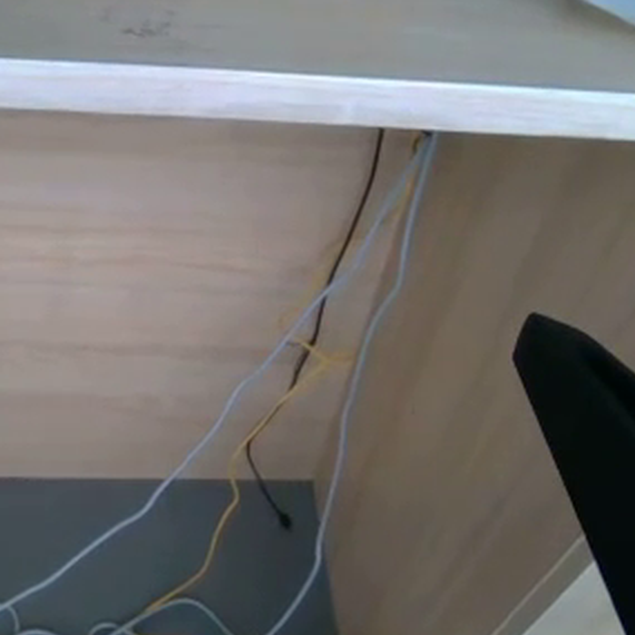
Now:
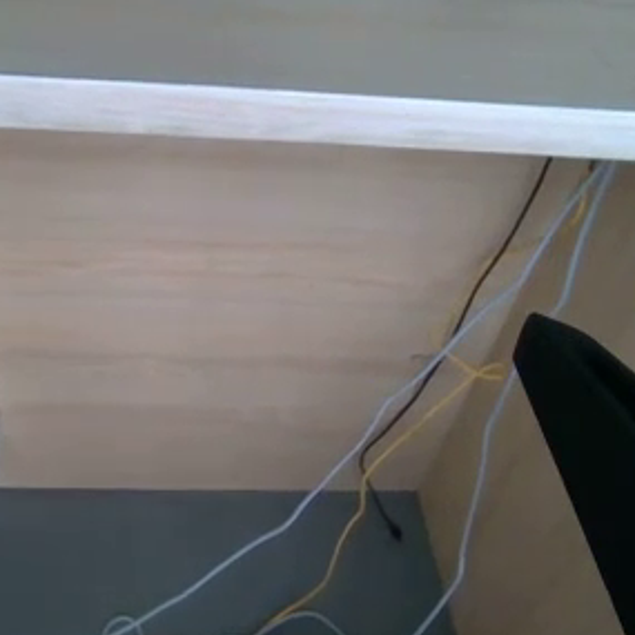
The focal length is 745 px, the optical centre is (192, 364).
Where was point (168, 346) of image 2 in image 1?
[31, 332]
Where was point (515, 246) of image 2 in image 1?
[360, 230]
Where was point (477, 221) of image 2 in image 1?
[319, 205]
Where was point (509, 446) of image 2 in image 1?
[369, 433]
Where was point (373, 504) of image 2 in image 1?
[257, 493]
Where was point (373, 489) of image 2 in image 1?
[259, 478]
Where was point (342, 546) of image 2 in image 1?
[228, 535]
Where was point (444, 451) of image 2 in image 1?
[328, 440]
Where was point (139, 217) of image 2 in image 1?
out of view
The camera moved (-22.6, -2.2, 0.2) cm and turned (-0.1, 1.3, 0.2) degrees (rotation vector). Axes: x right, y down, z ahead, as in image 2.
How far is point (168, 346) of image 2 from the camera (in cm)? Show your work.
In image 1: (31, 332)
Lens distortion: small
With the camera's turn undone = (31, 332) rotated by (0.1, -1.3, -0.2) degrees = (13, 331)
Parallax in x = 13 − 168 = -155 px
Pixels from centre = 13 − 192 = -179 px
Depth = (focal length × move right − pixels from centre × move ahead) / parallax = (745 × (-22.6) − (-179) × 0.2) / (-155) = (-16837 − (-35.8)) / (-155) = -16801.2 / (-155) = 108.4 cm
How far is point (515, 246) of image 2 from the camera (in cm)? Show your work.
In image 1: (360, 230)
Lens distortion: small
With the camera's turn undone = (360, 230) rotated by (0.1, -1.3, -0.2) degrees = (342, 229)
Parallax in x = 342 − 515 = -173 px
Pixels from centre = 342 − 192 = 150 px
Depth = (focal length × move right − pixels from centre × move ahead) / parallax = (745 × (-22.6) − 150 × 0.2) / (-173) = (-16837 − 30) / (-173) = -16867 / (-173) = 97.5 cm
